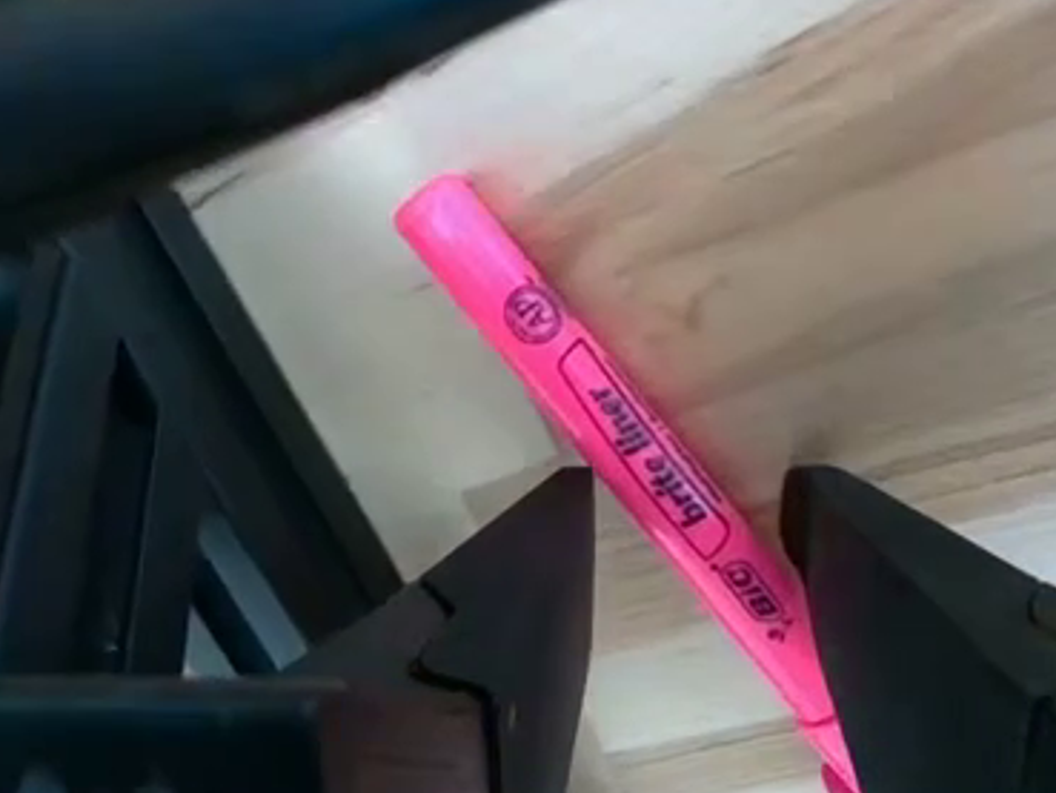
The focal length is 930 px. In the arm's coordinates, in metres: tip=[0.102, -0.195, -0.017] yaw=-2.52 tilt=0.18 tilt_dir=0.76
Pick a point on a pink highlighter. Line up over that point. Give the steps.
Pink highlighter: pixel (602, 413)
Going straight down, the gripper lands at: (706, 511)
Error right in the picture ≈ -0.011 m
Error up in the picture ≈ 0.016 m
Picture right, in the arm's axes = (cos(yaw), sin(yaw)) = (cos(-2.52), sin(-2.52)) = (-0.813, -0.582)
Picture up, in the arm's axes = (-sin(yaw), cos(yaw)) = (0.582, -0.813)
Move = error right · picture right + error up · picture up = -0.011 · (-0.813, -0.582) + 0.016 · (0.582, -0.813) = (0.018, -0.007) m
Target = tip + move = (0.102, -0.195) + (0.018, -0.007) = (0.120, -0.202) m
Distance to move = √(0.018² + (-0.007)²) = 0.019 m
Lined up before the move (within 0.02 m)? 0.019 < 0.02, so yes
